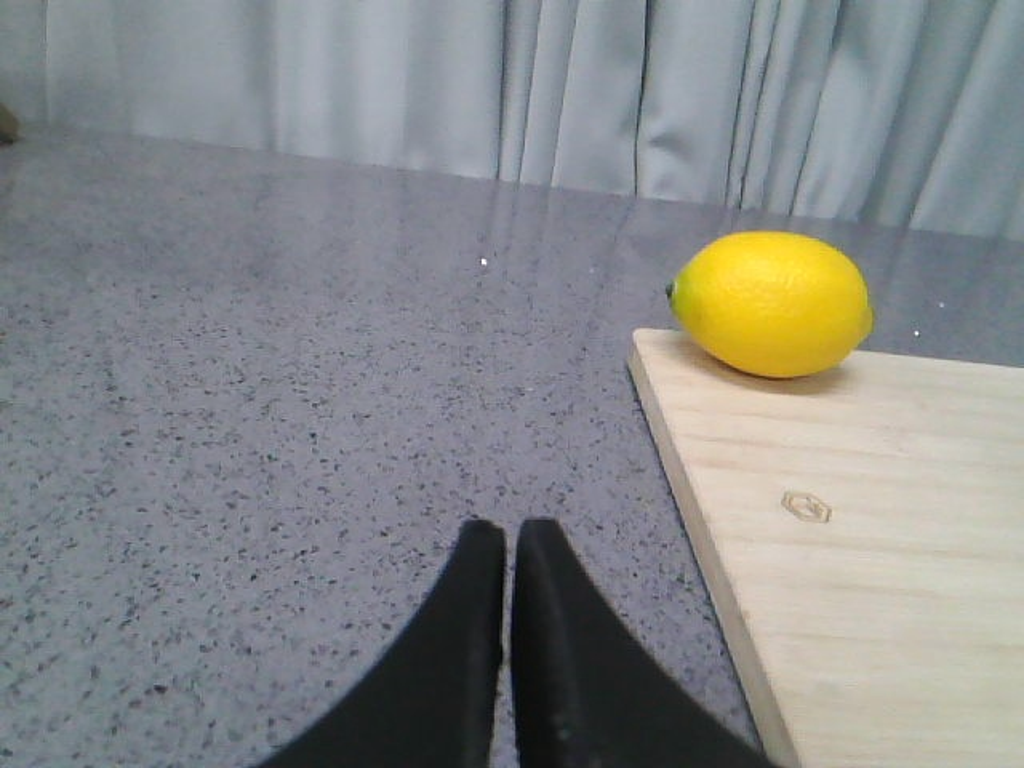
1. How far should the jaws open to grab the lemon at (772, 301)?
Roughly 3.4 in.
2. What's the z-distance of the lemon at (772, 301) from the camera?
Roughly 13.1 in.
